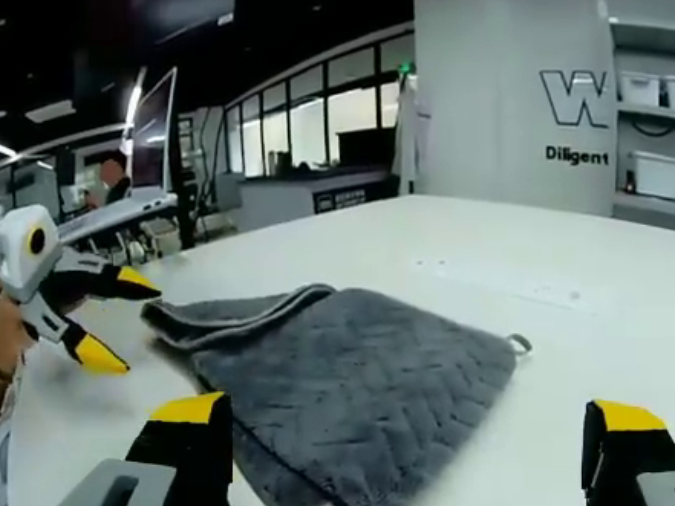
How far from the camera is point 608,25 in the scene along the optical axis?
3.247ft

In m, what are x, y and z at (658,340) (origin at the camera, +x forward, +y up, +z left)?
(0.187, -0.087, -0.304)

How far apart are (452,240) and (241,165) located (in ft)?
21.249

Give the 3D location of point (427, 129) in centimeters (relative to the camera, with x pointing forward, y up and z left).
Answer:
(260.1, 108.9, -75.3)

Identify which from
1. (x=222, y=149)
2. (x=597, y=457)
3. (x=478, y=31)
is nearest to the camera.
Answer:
(x=597, y=457)

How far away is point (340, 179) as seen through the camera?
246.0 cm

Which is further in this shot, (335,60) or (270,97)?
(270,97)

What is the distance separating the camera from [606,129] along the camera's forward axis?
1.620 meters

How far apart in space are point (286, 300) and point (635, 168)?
2149mm

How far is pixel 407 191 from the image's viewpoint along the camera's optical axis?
260.6 centimetres

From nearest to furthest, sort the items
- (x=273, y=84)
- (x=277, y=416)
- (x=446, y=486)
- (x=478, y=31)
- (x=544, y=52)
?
1. (x=446, y=486)
2. (x=277, y=416)
3. (x=544, y=52)
4. (x=478, y=31)
5. (x=273, y=84)

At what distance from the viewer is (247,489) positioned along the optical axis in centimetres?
14.7

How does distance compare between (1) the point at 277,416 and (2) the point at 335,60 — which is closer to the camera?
(1) the point at 277,416

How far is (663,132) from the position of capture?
1.253 metres

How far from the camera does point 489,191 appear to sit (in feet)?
8.018

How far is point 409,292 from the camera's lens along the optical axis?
1.246ft

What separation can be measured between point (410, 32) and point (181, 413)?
4027 millimetres

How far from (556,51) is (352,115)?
2.733m

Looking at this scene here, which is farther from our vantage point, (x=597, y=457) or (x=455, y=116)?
(x=455, y=116)

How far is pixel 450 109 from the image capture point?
7.960 ft

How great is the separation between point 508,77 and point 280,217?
7.206ft

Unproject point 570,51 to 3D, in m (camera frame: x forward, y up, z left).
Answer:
(1.623, 1.584, -1.662)

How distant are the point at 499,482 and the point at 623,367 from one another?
159 millimetres
